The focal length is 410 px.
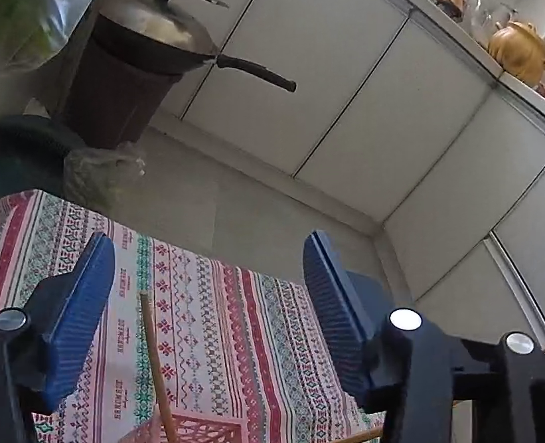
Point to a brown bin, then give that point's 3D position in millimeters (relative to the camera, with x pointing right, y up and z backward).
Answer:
(141, 65), at (-269, 318, -768)

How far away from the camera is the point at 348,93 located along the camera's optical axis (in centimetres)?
114.4

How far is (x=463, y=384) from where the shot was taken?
3.06 inches

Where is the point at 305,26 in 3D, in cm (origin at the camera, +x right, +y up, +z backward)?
(10.0, 51.4, -100.6)

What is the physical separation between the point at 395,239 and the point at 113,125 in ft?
3.234

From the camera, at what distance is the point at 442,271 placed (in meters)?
1.131

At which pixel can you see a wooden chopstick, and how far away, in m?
(160, 384), 0.242 m

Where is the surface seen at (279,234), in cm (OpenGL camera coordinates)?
(2.2, -4.0, -122.2)

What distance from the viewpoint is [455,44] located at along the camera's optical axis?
1064 millimetres

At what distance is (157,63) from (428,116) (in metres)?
0.859

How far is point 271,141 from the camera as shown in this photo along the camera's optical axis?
4.043ft

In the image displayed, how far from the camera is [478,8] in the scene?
1284 mm

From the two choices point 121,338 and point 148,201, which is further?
point 148,201

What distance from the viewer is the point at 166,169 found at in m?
1.118

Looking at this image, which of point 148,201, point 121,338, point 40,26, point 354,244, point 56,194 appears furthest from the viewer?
point 354,244

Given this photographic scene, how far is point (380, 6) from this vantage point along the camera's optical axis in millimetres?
984

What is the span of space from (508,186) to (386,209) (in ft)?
1.629

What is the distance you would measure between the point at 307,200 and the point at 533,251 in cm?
76.3

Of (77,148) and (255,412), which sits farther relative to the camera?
(77,148)
